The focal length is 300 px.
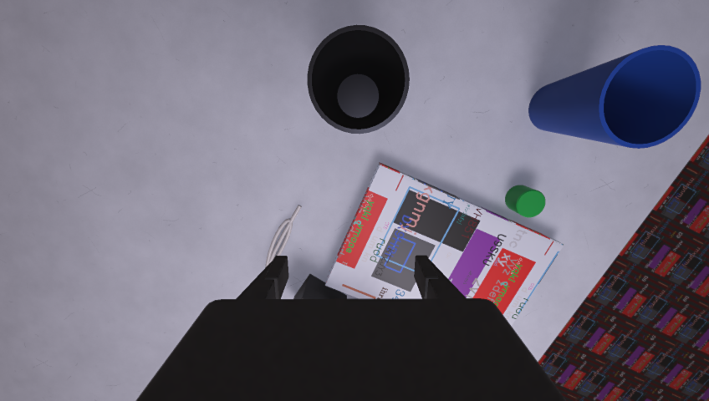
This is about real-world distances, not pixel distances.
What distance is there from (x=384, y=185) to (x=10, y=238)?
43.0 centimetres

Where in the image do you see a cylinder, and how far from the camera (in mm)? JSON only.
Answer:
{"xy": [525, 200], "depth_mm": 305}

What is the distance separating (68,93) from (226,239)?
21.4 centimetres

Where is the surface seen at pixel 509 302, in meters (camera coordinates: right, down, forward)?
(0.175, 0.115, 0.343)

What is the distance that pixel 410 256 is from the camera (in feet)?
1.08

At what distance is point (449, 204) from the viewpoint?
0.32 metres

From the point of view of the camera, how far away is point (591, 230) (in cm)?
33.9

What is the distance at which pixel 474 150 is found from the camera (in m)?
0.32

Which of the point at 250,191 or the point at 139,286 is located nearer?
the point at 250,191

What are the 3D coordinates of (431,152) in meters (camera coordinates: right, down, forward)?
(0.081, -0.051, 0.320)

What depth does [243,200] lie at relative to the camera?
335 mm

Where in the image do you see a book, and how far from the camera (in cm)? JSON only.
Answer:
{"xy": [443, 235], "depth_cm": 32.4}

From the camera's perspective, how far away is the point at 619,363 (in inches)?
45.59

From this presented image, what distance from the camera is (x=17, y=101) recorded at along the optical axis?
312mm

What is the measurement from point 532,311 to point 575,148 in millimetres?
194

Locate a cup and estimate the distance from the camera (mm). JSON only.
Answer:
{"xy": [358, 79], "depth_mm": 300}

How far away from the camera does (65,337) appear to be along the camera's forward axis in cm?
38.0

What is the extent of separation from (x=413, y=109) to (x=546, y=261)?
0.713 ft

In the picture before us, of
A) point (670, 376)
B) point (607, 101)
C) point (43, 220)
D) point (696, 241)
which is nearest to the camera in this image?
point (607, 101)
